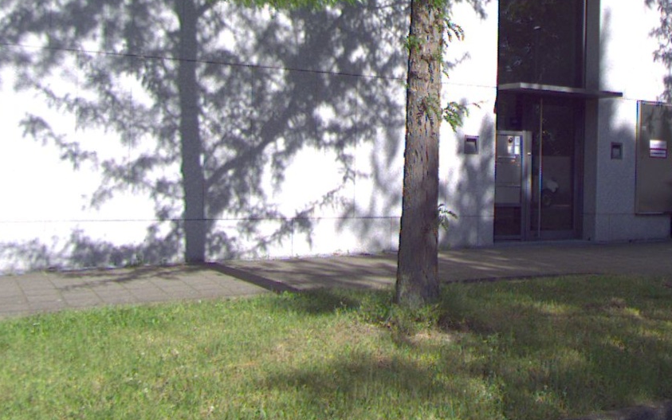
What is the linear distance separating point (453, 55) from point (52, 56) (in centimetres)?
547

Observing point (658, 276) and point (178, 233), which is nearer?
point (658, 276)

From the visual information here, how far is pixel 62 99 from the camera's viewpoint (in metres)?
9.24

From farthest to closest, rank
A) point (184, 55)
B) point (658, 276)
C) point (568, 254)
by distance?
point (568, 254), point (184, 55), point (658, 276)

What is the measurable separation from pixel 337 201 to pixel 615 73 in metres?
5.58

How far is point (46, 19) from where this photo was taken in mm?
9109

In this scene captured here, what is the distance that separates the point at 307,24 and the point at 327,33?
321mm

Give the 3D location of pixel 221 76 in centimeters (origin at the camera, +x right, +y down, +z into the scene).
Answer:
(-143, -163, 1000)

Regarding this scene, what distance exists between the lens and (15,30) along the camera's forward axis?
29.5 ft

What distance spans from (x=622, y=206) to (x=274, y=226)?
6318 millimetres

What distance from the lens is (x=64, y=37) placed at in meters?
9.22

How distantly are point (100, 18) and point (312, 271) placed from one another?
3.78 metres

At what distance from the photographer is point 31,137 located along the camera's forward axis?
9.14 m

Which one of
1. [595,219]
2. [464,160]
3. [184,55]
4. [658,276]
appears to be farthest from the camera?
[595,219]

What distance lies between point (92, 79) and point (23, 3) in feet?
3.48

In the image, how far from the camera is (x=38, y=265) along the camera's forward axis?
9.08 m

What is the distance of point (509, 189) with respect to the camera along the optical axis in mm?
12545

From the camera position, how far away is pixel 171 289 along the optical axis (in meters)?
7.65

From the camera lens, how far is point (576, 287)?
26.5 ft

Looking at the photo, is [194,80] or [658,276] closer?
[658,276]

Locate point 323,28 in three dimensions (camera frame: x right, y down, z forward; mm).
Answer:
(-168, -2361, 10546)

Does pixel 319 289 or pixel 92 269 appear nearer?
pixel 319 289

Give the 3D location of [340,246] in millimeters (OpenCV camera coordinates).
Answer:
(81, 480, 10815)
